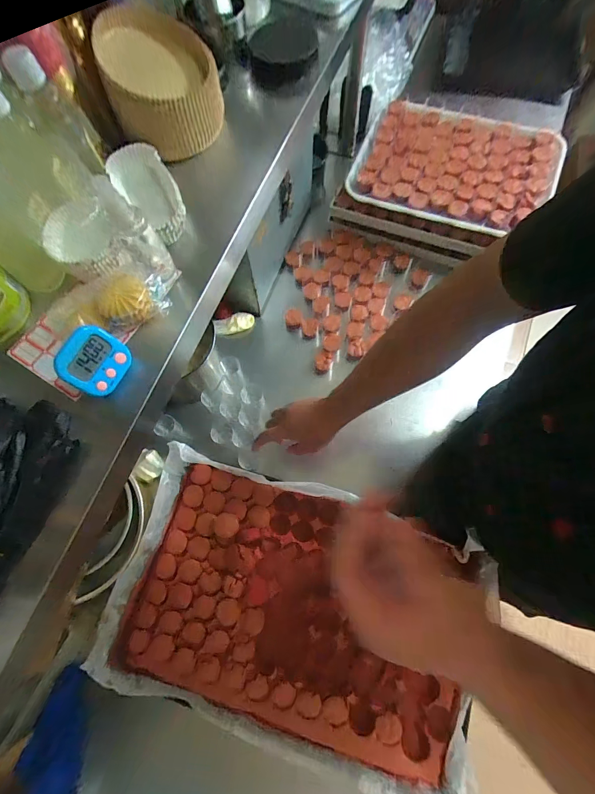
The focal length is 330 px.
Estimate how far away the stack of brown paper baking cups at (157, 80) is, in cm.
45.4
